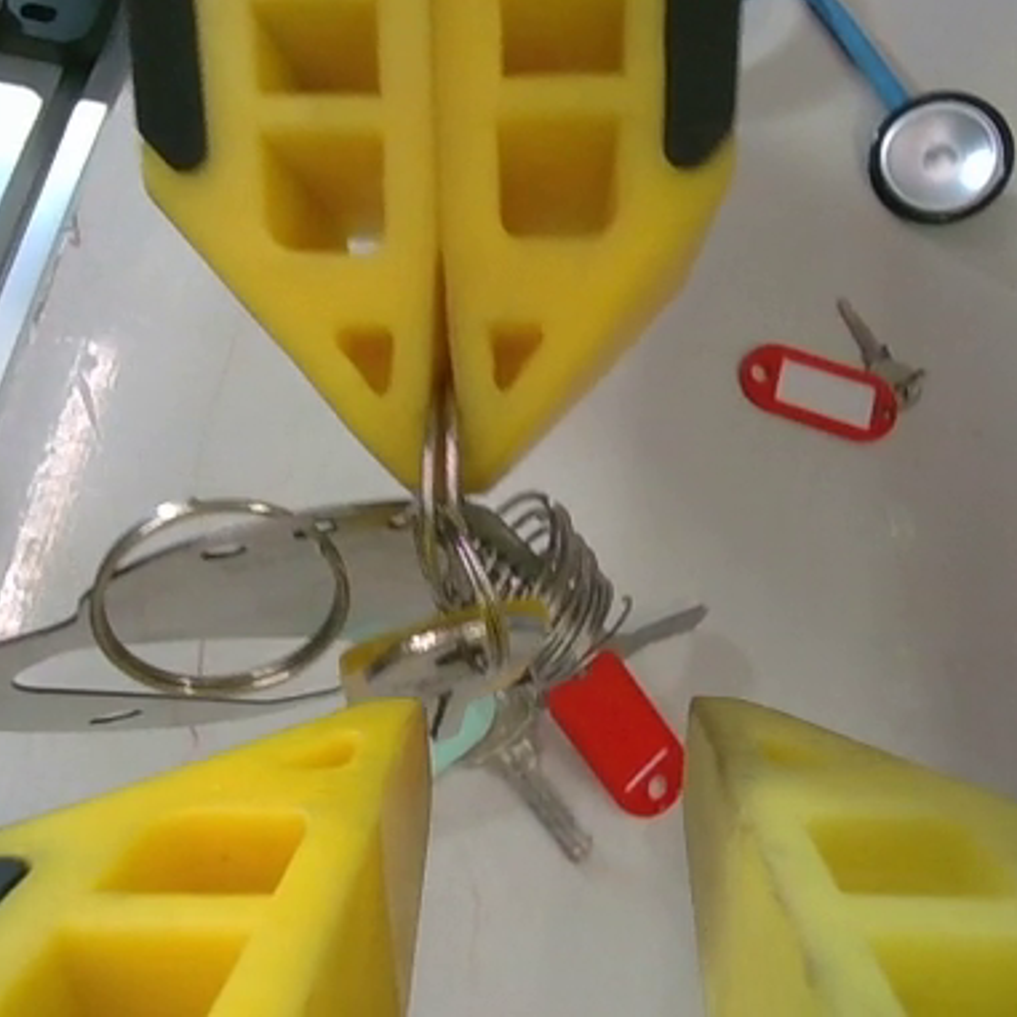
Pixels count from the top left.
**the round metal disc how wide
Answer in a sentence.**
The span of the round metal disc from edge to edge is 1.7 in.

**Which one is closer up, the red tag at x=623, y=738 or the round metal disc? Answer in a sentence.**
Comparing the red tag at x=623, y=738 with the round metal disc, the nearer to the camera is the red tag.

